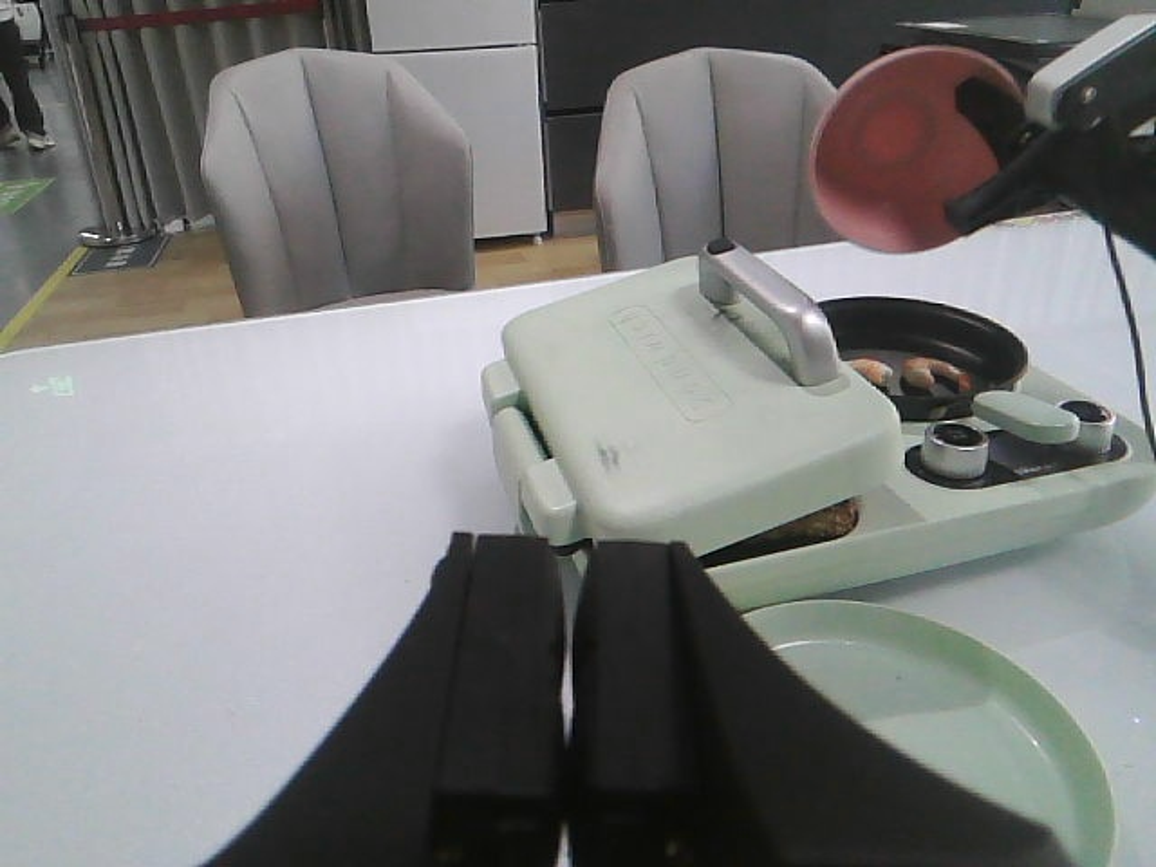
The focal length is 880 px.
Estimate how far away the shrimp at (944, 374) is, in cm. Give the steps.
Real size ≈ 4.4 cm
Edges: (902, 371), (968, 377)
Apparent size = √((968 − 902)² + (377 − 371)²) = 66 px
Distance = focal length × real size ÷ apparent size = 880 × 4.4 ÷ 66 = 58.7 cm
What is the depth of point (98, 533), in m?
0.586
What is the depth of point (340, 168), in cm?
171.5
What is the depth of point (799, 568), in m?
0.449
